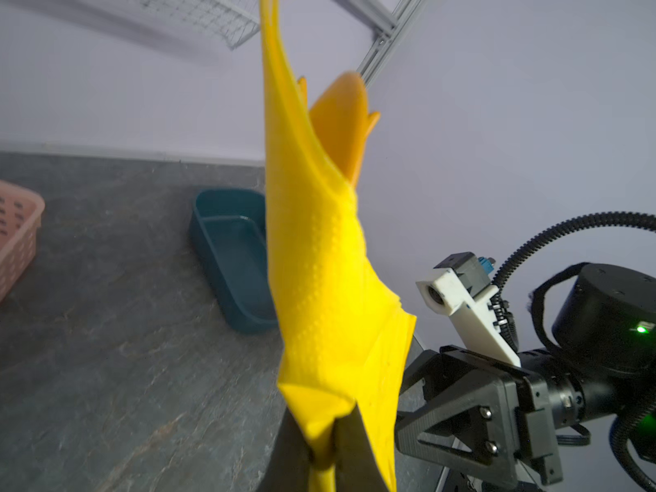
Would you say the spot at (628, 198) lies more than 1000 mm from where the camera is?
No
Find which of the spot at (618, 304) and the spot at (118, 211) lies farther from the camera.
spot at (118, 211)
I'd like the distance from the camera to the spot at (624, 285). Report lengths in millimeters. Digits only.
209
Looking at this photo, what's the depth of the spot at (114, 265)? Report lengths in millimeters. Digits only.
360
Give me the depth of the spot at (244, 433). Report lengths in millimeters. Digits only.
343
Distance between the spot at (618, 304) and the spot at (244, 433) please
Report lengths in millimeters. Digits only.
380
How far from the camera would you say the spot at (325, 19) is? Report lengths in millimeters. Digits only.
544
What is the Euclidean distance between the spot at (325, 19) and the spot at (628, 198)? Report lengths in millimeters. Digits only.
617
